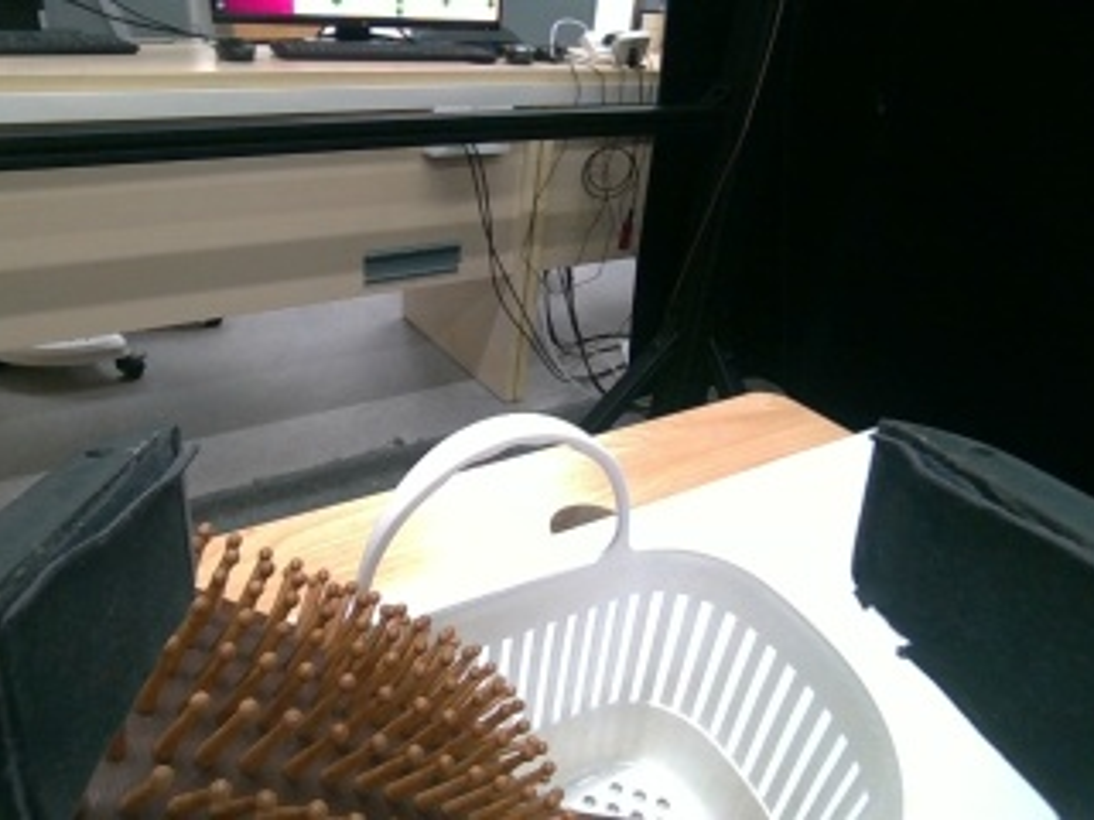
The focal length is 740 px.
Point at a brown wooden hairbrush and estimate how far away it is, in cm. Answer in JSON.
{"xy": [323, 708], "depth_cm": 10.9}
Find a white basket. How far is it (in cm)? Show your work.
Pixel: (705, 715)
Opposite edges: (551, 748), (733, 567)
Apparent span = √((733 - 551)² + (748 - 567)²) = 257 px
Real span ≈ 9.0 cm
Distance = focal length × real span / apparent span = 740 × 9.0 / 257 = 25.9 cm
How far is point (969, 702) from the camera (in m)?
0.078
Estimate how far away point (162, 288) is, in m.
1.286
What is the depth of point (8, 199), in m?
1.104
